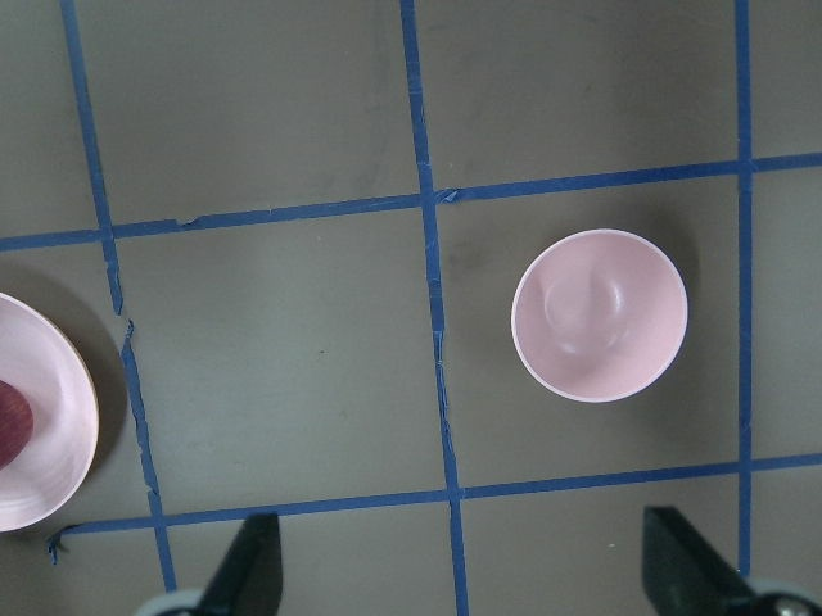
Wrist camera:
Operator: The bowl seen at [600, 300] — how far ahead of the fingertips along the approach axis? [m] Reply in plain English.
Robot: The axial distance from the jaws to the bowl seen at [600, 300] is 0.294 m.
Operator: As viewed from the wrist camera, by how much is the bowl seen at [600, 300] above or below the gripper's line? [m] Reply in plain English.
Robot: In the gripper frame, the vertical correction needed to align with the bowl seen at [600, 300] is 0.034 m up.
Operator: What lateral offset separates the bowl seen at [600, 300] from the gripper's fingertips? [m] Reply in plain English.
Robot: To be in line with the bowl seen at [600, 300], the fingertips should slide 0.126 m to the right.
